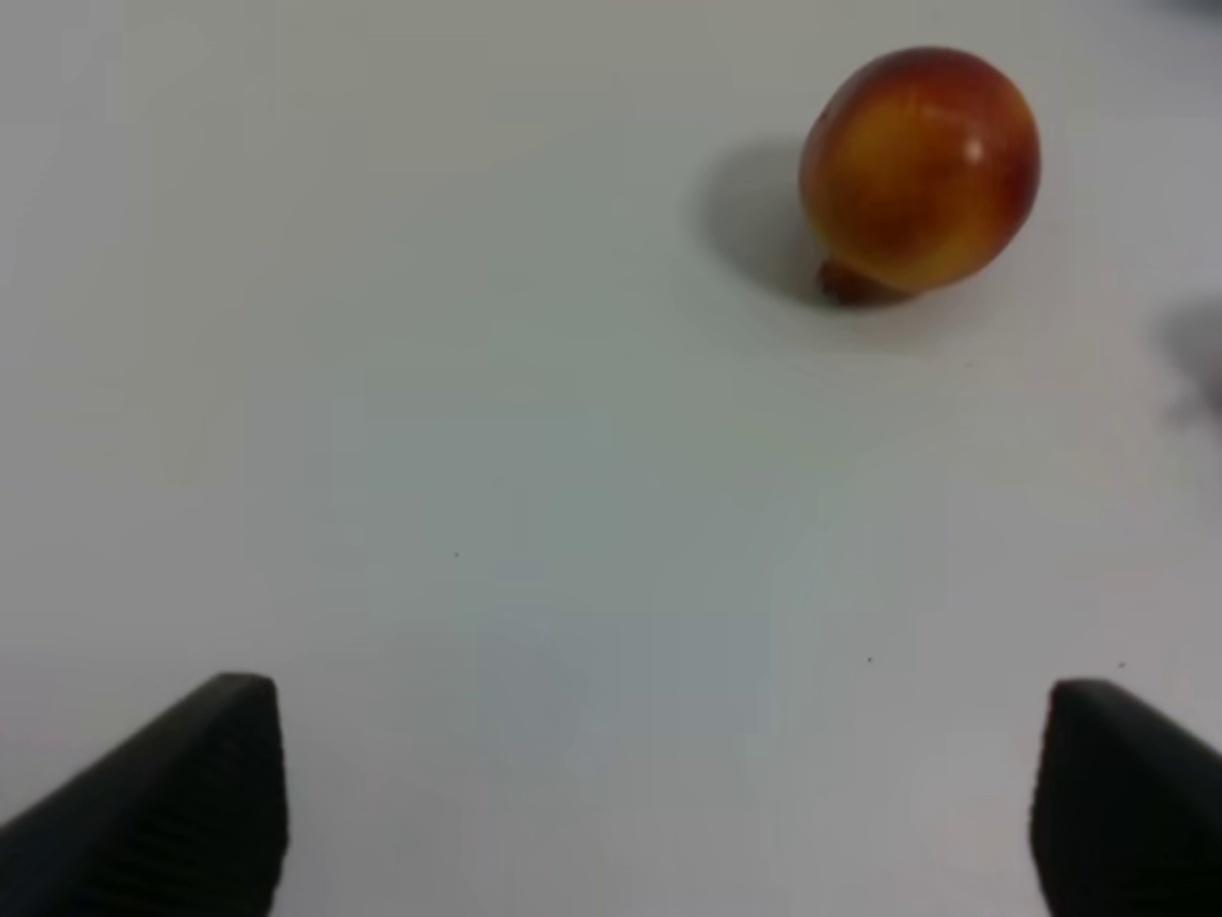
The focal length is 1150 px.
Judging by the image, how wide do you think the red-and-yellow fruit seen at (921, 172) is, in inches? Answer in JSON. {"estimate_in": 3.0}
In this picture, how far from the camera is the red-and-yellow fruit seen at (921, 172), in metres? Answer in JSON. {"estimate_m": 0.359}
